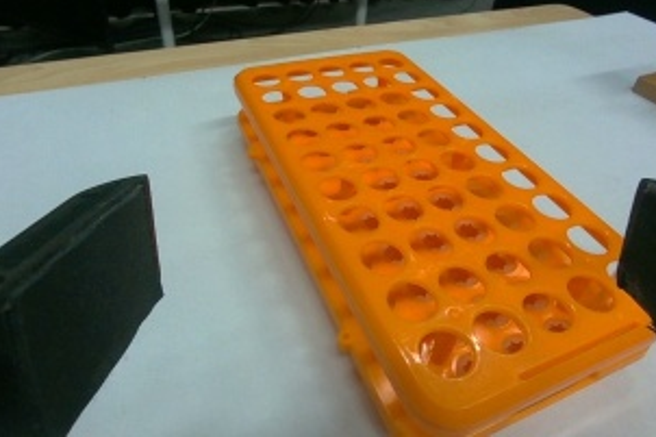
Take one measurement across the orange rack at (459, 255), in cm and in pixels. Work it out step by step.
True span ≈ 12.8 cm
Edge pixels: (313, 277), (541, 169)
Apparent span = √((541 - 313)² + (277 - 169)²) = 252 px
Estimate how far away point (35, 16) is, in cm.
159.0
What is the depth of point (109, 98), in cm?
35.8
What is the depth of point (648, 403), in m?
0.200
